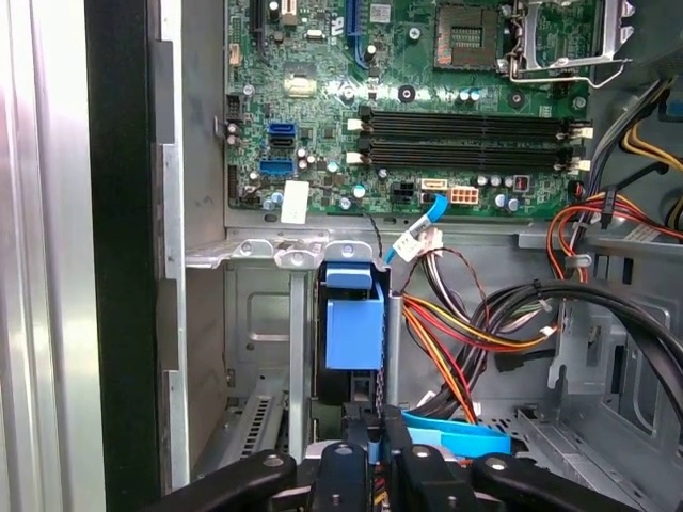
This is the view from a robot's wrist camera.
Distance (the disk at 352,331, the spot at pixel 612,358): 0.259m
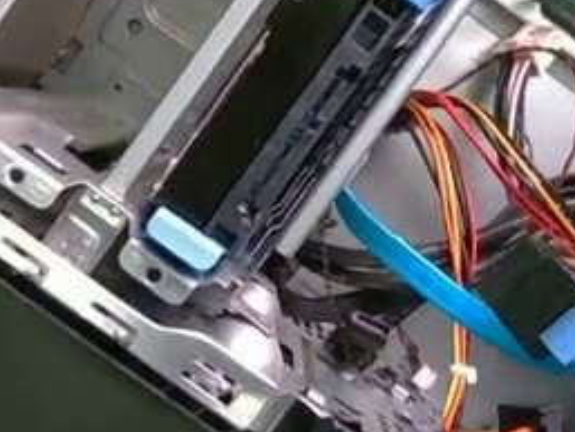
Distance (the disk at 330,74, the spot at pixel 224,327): 0.071m
